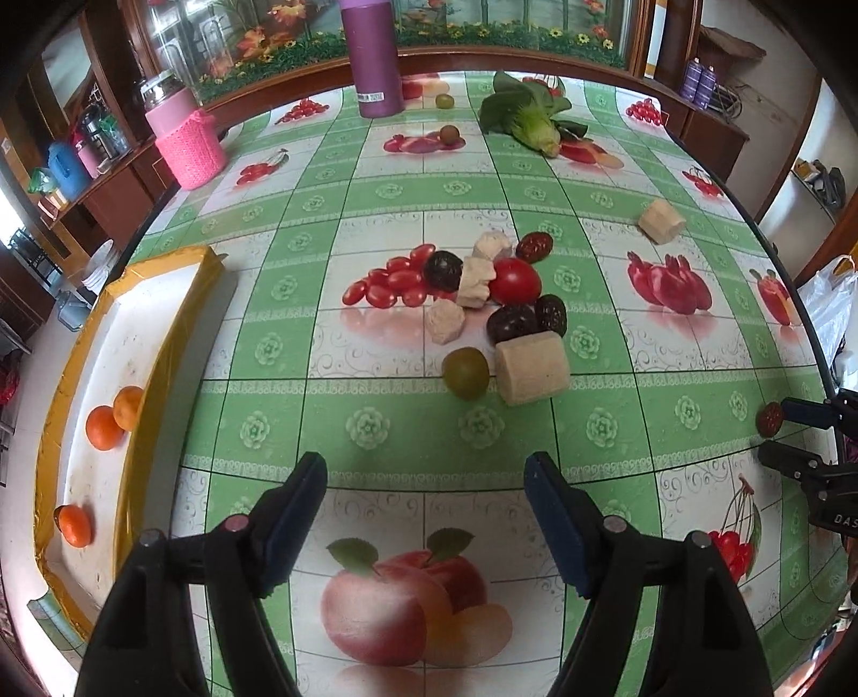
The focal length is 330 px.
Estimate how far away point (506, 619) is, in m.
0.119
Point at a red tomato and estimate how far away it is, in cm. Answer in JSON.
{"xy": [516, 284], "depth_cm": 17.1}
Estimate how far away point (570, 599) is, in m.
0.120
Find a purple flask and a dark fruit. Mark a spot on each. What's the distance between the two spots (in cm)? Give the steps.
Purple flask: pixel (385, 93), depth: about 31.3 cm
Dark fruit: pixel (513, 320), depth: about 16.5 cm
Offset across the image: about 34.6 cm
Depth offset = 31.3 - 16.5 = 14.8 cm
Total distance = sqrt(offset across the image^2 + depth offset^2) = sqrt(34.6^2 + 14.8^2) = 37.6 cm
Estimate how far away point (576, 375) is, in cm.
17.2
